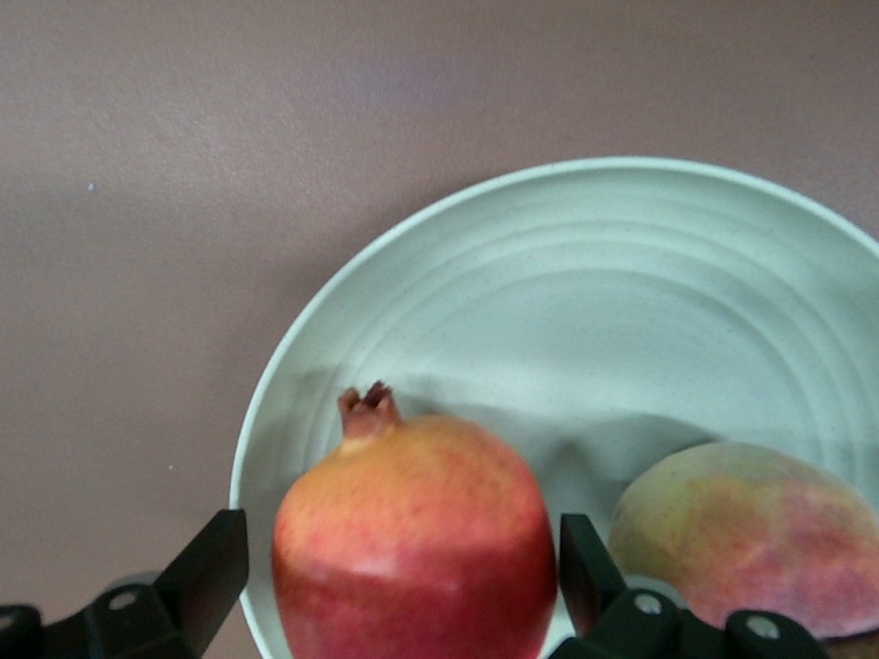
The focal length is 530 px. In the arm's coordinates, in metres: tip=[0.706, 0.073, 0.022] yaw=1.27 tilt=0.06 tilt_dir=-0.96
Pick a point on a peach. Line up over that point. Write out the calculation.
Peach: at (742, 536)
Spot straight below the gripper: (408, 525)
Gap right in the image ≈ 0.081 m
Gap up in the image ≈ 0.018 m, after correcting for the viewing angle (in raw pixels, the point is below the landing spot)
Image right, in the arm's axes = (cos(yaw), sin(yaw)) = (cos(1.27), sin(1.27)) = (0.296, 0.955)
Image up, in the arm's axes = (-sin(yaw), cos(yaw)) = (-0.955, 0.296)
Move = gap right × image right + gap up × image up = 0.081 × (0.296, 0.955) + 0.018 × (-0.955, 0.296) = (0.007, 0.083) m
Target = tip + move = (0.706, 0.073) + (0.007, 0.083) = (0.713, 0.156) m
Distance to move = √(0.007² + 0.083²) = 0.083 m
Lined up already (within 0.02 m)? 0.083 ≥ 0.02, so no
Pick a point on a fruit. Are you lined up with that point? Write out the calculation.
Fruit: at (412, 542)
Spot straight below the gripper: (408, 525)
Gap right in the image ≈ 0.006 m
Gap up in the image ≈ 0.019 m, after correcting for the viewing angle (in raw pixels, the point is below the landing spot)
Image right, in the arm's axes = (cos(yaw), sin(yaw)) = (cos(1.27), sin(1.27)) = (0.296, 0.955)
Image up, in the arm's axes = (-sin(yaw), cos(yaw)) = (-0.955, 0.296)
Move = gap right × image right + gap up × image up = 0.006 × (0.296, 0.955) + 0.019 × (-0.955, 0.296) = (-0.016, 0.011) m
Target = tip + move = (0.706, 0.073) + (-0.016, 0.011) = (0.690, 0.084) m
Distance to move = √((-0.016)² + 0.011²) = 0.019 m
Lined up (within 0.02 m)? 0.019 < 0.02, so yes
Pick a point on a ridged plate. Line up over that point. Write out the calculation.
Ridged plate: at (618, 304)
Spot straight below the gripper: (408, 525)
Gap right in the image ≈ 0.067 m
Gap up in the image ≈ 0.066 m
Image right, in the arm's axes = (cos(yaw), sin(yaw)) = (cos(1.27), sin(1.27)) = (0.296, 0.955)
Image up, in the arm's axes = (-sin(yaw), cos(yaw)) = (-0.955, 0.296)
Move = gap right × image right + gap up × image up = 0.067 × (0.296, 0.955) + 0.066 × (-0.955, 0.296) = (-0.043, 0.084) m
Target = tip + move = (0.706, 0.073) + (-0.043, 0.084) = (0.663, 0.157) m
Distance to move = √((-0.043)² + 0.084²) = 0.094 m
Lined up already (within 0.02 m)? 0.094 ≥ 0.02, so no
